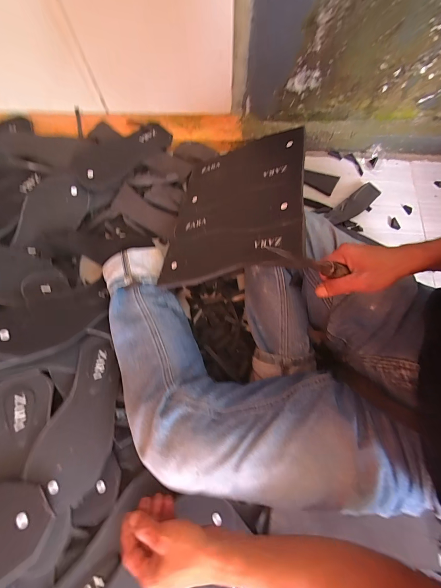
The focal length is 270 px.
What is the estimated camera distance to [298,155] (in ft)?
1.640

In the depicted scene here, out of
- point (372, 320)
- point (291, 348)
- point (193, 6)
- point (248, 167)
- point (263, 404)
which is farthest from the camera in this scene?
point (193, 6)

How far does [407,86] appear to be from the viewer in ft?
1.915

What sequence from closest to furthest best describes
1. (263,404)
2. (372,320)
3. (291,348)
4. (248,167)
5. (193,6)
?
(263,404) → (372,320) → (291,348) → (248,167) → (193,6)

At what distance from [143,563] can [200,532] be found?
6.9 centimetres

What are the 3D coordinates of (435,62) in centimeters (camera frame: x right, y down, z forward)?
(42.7, -46.1, 54.2)

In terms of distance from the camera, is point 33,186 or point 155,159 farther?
point 155,159

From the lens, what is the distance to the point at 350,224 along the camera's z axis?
2.030 ft

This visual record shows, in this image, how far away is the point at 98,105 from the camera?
0.665m

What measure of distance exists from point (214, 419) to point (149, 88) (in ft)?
3.810

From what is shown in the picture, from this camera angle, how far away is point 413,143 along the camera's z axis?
66.2 centimetres

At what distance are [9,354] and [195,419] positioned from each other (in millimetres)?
293

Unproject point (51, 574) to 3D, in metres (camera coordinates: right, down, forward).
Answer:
(-0.217, 0.360, 0.350)

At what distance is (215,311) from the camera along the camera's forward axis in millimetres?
553

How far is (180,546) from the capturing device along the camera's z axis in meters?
0.283

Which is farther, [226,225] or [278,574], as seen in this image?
[226,225]

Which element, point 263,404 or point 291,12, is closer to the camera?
point 263,404

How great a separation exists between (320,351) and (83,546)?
1.587 ft

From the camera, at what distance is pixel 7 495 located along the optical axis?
35.1 cm

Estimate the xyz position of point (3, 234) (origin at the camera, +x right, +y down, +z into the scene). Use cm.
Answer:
(-40.3, -11.1, 50.7)

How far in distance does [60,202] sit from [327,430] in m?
0.636

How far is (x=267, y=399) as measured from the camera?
0.380 m

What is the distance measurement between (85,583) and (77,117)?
2.909 feet
